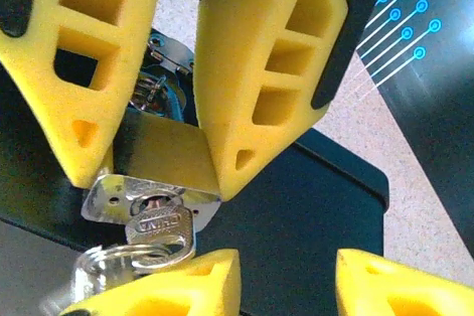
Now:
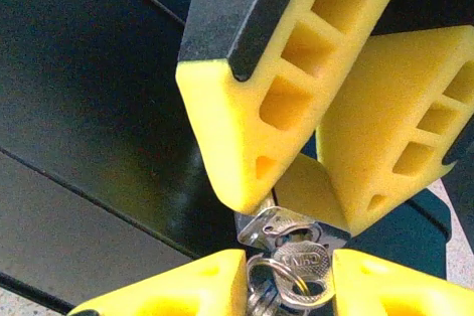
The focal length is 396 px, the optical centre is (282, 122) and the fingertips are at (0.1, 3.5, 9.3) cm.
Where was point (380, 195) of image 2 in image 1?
[247, 151]
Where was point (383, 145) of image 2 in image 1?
[235, 95]
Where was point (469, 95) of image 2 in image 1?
[323, 27]
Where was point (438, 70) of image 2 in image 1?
[272, 3]
